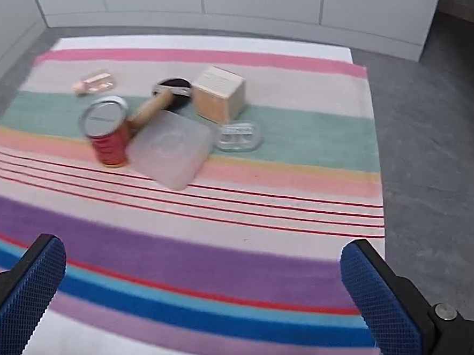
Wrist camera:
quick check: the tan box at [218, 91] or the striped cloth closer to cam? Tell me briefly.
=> the striped cloth
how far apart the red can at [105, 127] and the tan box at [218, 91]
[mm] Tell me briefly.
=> They're about 133 millimetres apart.
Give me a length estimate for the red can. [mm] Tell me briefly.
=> Around 81 millimetres, longest side.
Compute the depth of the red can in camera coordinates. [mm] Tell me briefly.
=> It's 348 millimetres away.
